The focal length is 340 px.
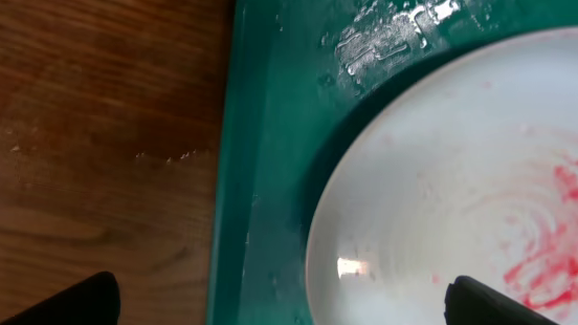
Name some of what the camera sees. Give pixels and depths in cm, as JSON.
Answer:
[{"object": "pale plate", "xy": [450, 222], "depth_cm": 15.5}]

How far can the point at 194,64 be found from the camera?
14.3cm

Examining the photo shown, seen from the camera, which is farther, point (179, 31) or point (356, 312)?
point (356, 312)

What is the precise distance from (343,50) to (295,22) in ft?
0.072

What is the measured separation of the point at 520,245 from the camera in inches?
6.23

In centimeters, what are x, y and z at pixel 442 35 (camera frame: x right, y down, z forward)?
(6.1, -5.0, 13.6)

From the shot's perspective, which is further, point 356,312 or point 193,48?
point 356,312

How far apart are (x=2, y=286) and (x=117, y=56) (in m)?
0.141

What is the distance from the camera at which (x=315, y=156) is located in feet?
0.494

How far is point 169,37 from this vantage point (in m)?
0.140

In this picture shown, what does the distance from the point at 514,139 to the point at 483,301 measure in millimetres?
92

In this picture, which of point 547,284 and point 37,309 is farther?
point 547,284

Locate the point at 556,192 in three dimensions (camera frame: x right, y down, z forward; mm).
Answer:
(119, 13, 150)

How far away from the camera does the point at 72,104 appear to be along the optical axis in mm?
148

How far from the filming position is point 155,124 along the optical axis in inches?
5.93

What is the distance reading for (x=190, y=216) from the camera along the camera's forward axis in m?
0.164

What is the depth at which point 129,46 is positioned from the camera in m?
0.141

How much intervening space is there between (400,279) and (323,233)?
0.161 feet
